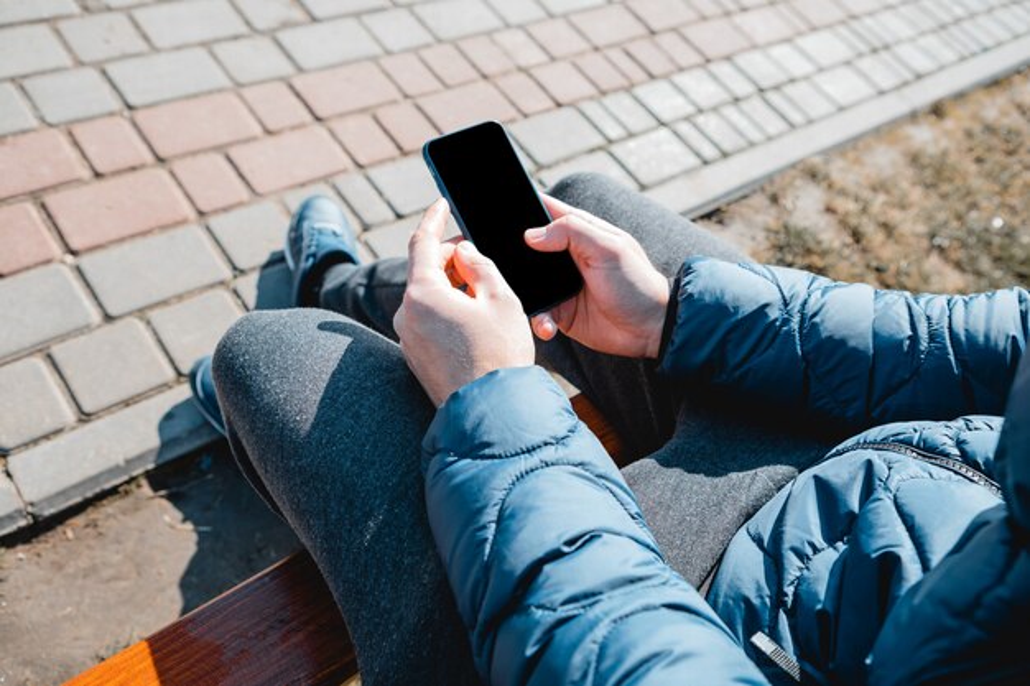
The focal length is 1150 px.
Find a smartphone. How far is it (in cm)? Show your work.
Location: (501, 211)
Edges: (453, 134), (556, 303)
Apparent size = √((556 - 453)² + (303 - 134)²) = 198 px
Actual size ≈ 15.2 cm
Depth = focal length · actual size / apparent size = 1150 · 15.2 / 198 = 88.3 cm
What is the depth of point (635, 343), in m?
0.88
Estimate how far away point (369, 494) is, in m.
0.74
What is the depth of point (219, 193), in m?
1.22
